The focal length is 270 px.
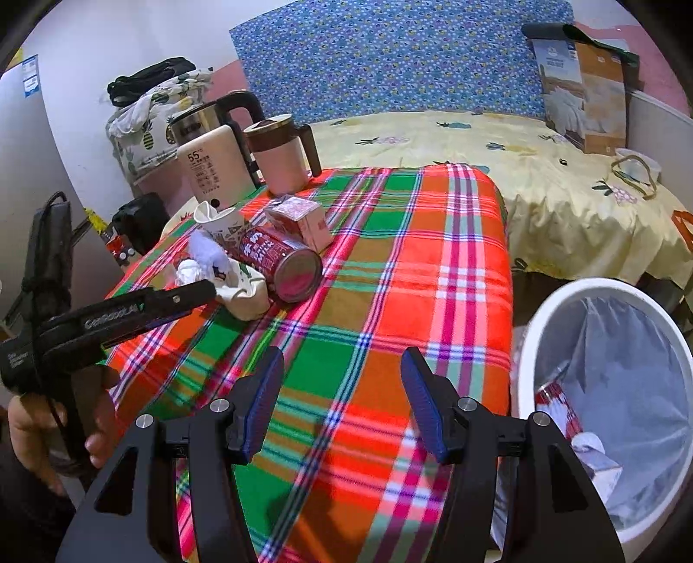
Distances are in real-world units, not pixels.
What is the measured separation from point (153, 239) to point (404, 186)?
3.733 ft

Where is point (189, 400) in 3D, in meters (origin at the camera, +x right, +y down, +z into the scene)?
(-0.125, 0.094, 0.186)

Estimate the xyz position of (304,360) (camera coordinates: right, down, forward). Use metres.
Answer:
(-0.025, 0.054, 0.196)

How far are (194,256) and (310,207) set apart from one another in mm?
143

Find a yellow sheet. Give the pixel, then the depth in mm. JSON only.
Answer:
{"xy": [519, 173], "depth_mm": 496}

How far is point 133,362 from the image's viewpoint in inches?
9.04

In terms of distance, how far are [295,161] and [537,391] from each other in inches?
19.12

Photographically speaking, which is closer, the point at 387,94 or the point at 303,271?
the point at 303,271

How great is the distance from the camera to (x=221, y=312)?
0.26m

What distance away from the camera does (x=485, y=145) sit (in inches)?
27.11

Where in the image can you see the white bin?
(607, 389)

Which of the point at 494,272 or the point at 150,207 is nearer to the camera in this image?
the point at 494,272

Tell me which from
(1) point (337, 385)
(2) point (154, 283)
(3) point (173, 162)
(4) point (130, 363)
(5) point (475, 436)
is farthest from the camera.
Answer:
(3) point (173, 162)

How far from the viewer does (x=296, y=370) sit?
7.51 inches

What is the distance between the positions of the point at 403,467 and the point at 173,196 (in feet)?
4.53

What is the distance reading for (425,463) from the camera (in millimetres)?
124

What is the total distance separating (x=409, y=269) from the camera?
23.9 cm

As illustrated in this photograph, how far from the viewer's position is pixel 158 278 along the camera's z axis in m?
0.34

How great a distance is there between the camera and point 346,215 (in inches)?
13.30
